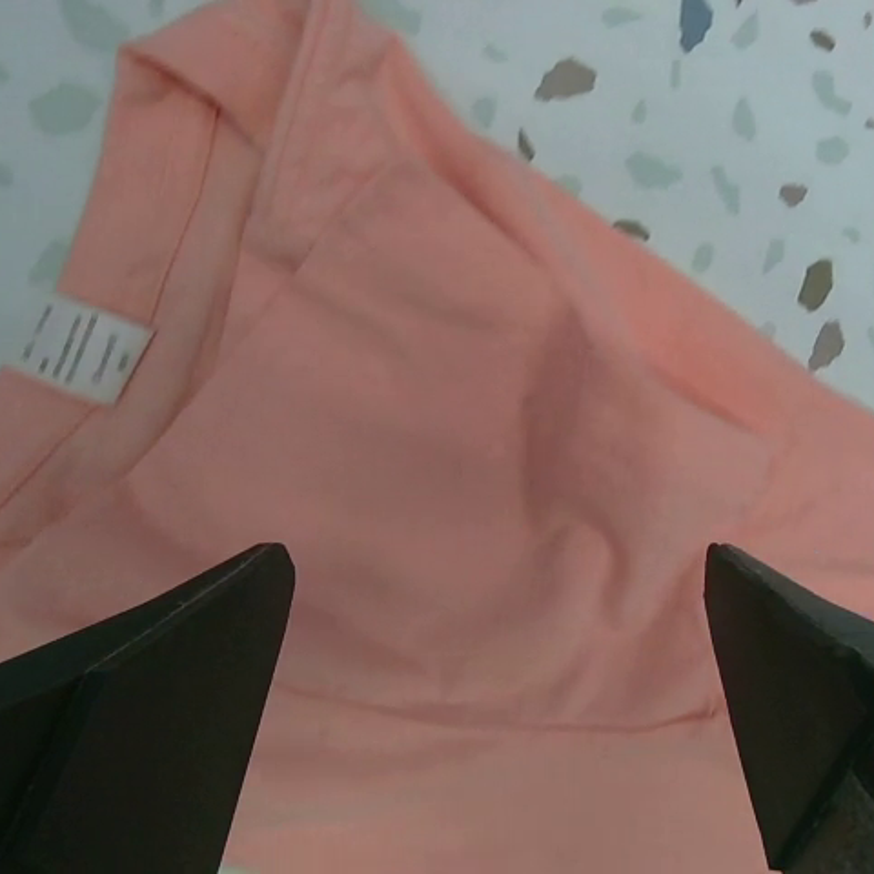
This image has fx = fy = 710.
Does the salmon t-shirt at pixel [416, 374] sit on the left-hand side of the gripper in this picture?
Yes.
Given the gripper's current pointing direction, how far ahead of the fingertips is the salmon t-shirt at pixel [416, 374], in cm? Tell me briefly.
9 centimetres from the fingertips.
